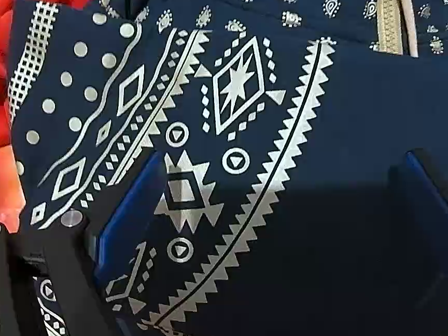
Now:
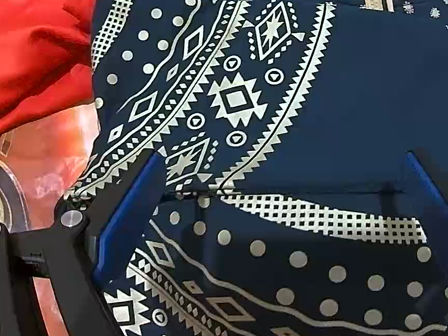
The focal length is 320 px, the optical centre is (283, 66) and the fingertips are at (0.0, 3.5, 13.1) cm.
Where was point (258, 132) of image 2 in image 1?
[209, 244]
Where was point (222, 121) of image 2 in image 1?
[162, 220]
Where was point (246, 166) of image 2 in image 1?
[190, 298]
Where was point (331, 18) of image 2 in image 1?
[327, 67]
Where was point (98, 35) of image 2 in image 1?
[13, 77]
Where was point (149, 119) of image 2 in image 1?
[75, 199]
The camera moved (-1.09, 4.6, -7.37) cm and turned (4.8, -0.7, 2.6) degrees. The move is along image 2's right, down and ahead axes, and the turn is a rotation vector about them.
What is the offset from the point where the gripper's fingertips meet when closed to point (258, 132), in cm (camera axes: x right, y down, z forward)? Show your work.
Match in image 1: (209, 244)
Lens distortion: too large to triangulate
Estimated depth ≈ 18.1 cm
Right of the camera = (x − centre x) × depth / focal length = (258 − 283) × 18.1 / 320 = -1.4 cm
Down from the camera = (y − centre y) × depth / focal length = (132 − 66) × 18.1 / 320 = 3.7 cm
From the fingertips = (right, down, depth) − fingertips = (-1.4, 3.7, 18.1) − (0.0, 3.5, 13.1) = (-1.4, 0.2, 5.0) cm
Between the fingers? no
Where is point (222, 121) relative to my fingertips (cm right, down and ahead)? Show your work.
Match in image 1: (162, 220)
Lens distortion: too large to triangulate
Estimated depth ≈ 18.9 cm
Right of the camera = (x − centre x) × depth / focal length = (222 − 283) × 18.9 / 320 = -3.6 cm
Down from the camera = (y − centre y) × depth / focal length = (121 − 66) × 18.9 / 320 = 3.2 cm
From the fingertips = (right, down, depth) − fingertips = (-3.6, 3.2, 18.9) − (0.0, 3.5, 13.1) = (-3.6, -0.3, 5.8) cm
Between the fingers? no
